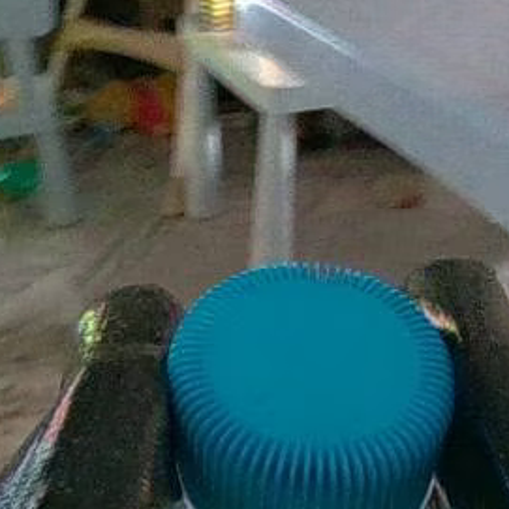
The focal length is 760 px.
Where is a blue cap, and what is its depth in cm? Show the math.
Location: (308, 372)
Opposite edges: (175, 415), (449, 415)
Apparent span = 449 - 175 = 274 px
Real span ~ 2.7 cm
Distance from the camera = focal length * real span / apparent span = 760 * 2.7 / 274 = 7.5 cm
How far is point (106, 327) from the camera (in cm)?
8.5
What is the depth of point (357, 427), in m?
0.072
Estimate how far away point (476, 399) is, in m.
0.073
